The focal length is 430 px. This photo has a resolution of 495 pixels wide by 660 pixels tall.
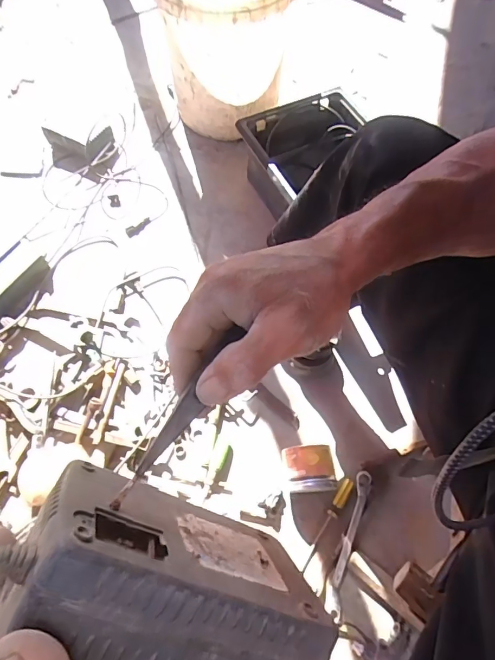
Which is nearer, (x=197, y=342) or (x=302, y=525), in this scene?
(x=197, y=342)

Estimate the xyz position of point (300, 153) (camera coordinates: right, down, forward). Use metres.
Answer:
(0.128, -0.425, 0.992)

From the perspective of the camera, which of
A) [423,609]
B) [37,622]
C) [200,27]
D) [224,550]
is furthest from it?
[200,27]

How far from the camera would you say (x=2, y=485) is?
72.3 centimetres

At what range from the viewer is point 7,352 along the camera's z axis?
80.9cm

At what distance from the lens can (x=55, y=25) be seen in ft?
4.05

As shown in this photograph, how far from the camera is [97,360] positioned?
78.3cm

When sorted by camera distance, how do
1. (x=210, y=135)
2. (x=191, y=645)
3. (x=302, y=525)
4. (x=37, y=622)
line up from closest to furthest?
(x=37, y=622)
(x=191, y=645)
(x=302, y=525)
(x=210, y=135)

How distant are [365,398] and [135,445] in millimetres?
416

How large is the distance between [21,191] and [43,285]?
285 millimetres

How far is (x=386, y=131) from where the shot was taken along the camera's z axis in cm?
39.1

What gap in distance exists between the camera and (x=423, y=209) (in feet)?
0.89

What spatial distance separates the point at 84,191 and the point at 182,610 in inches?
37.66

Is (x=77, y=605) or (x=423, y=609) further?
(x=423, y=609)

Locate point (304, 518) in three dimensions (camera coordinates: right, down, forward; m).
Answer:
(0.093, 0.303, 0.716)

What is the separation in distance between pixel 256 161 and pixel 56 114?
530 millimetres

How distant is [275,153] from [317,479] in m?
0.73

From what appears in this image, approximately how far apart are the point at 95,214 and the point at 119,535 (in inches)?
33.46

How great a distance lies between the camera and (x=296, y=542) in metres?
0.71

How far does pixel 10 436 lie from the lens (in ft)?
2.50

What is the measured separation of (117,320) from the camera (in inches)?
32.92

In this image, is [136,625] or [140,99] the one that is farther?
[140,99]

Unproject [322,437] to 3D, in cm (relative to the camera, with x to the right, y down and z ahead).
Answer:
(13.2, 18.7, 76.9)
